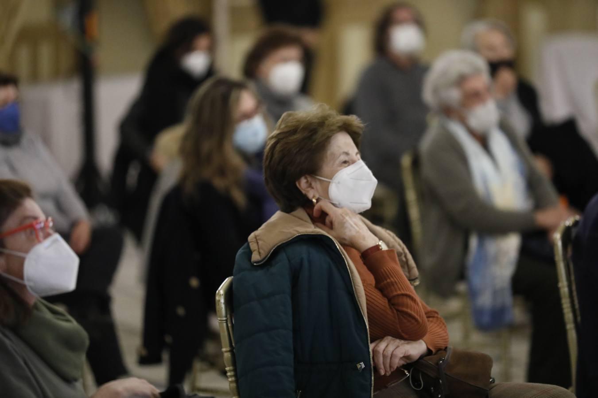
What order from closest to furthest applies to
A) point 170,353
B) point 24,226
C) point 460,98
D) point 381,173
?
point 24,226 < point 170,353 < point 460,98 < point 381,173

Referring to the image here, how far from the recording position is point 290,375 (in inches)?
154

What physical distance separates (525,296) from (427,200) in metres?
0.68

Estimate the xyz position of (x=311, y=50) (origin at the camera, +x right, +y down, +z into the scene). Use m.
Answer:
(0.07, -0.91, 11.63)

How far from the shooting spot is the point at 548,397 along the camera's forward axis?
4223 mm

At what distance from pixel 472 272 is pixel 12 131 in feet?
6.23

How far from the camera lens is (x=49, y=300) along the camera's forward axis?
22.4 feet

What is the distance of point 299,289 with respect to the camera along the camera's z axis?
402 cm

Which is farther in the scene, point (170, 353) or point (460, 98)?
point (460, 98)

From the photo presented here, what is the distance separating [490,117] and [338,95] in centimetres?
876

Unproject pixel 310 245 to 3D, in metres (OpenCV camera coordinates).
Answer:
(0.03, 0.10, 4.08)

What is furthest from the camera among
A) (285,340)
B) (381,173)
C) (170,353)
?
(381,173)

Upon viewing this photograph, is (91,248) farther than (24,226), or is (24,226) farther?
(91,248)

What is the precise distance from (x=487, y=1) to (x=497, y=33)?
4501 mm

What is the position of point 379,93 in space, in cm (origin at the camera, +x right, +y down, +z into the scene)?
(43, -57, 1014)

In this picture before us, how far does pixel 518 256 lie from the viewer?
750 centimetres

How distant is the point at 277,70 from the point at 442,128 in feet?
6.12

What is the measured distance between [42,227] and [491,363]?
124cm

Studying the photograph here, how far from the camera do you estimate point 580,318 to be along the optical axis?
16.6ft

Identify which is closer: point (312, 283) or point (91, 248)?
point (312, 283)

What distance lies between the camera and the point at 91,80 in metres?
15.3

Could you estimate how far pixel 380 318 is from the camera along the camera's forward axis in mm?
4211

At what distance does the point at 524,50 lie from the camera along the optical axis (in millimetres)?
14297
